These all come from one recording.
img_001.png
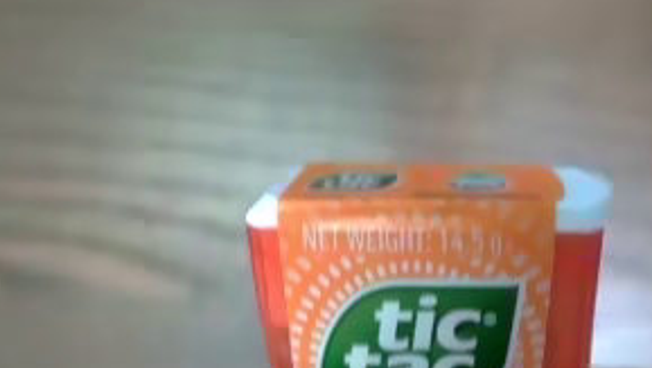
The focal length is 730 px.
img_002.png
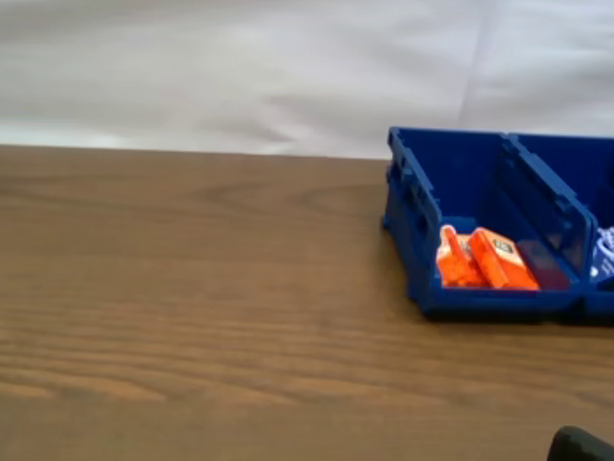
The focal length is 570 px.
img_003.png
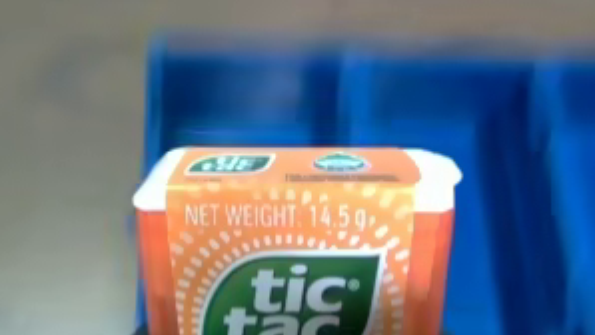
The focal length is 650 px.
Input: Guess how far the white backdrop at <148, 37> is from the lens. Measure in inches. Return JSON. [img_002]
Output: {"estimate_in": 20.5}
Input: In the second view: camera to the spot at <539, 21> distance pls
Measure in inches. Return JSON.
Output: {"estimate_in": 21.4}
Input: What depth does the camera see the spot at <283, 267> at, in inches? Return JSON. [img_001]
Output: {"estimate_in": 2.9}
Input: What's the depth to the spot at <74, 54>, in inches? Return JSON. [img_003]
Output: {"estimate_in": 14.8}
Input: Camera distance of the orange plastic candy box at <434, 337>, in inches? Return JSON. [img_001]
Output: {"estimate_in": 2.8}
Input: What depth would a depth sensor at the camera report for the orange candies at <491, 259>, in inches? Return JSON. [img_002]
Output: {"estimate_in": 15.6}
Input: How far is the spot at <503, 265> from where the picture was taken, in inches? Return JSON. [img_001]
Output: {"estimate_in": 2.7}
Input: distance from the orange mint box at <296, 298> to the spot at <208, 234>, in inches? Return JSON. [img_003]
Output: {"estimate_in": 0.5}
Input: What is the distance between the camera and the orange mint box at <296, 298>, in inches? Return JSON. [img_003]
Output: {"estimate_in": 2.9}
